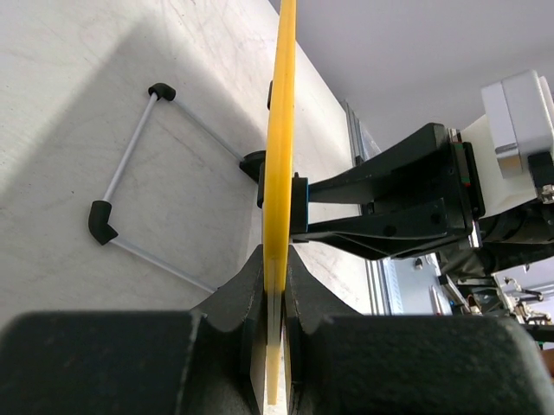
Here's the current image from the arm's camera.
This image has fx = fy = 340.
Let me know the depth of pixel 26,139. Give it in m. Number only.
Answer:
0.184
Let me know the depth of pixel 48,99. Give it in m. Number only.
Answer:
0.203
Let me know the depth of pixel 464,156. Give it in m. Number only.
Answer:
0.214
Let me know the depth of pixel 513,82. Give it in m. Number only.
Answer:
0.169
